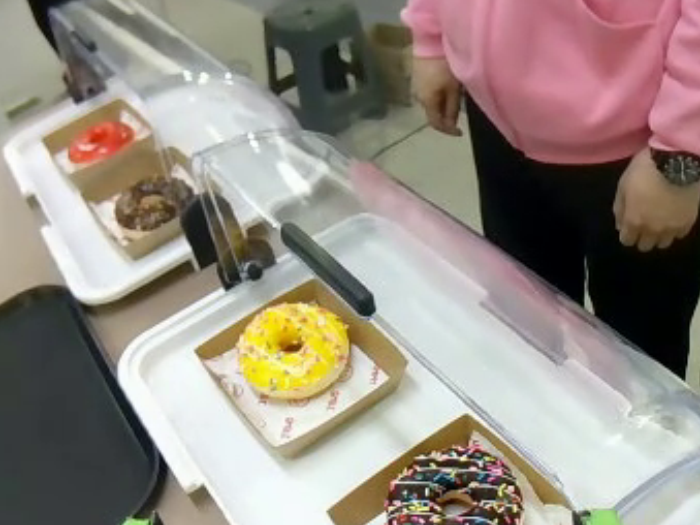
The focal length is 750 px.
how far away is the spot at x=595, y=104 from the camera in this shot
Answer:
66.0 centimeters
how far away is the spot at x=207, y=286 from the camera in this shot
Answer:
80.1 centimeters
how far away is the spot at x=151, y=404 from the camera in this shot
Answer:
63.6 centimeters
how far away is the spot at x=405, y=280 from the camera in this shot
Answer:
69.0 centimeters
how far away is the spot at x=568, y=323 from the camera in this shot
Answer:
52.1 centimeters
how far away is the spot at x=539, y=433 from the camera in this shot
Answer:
52.4 centimeters
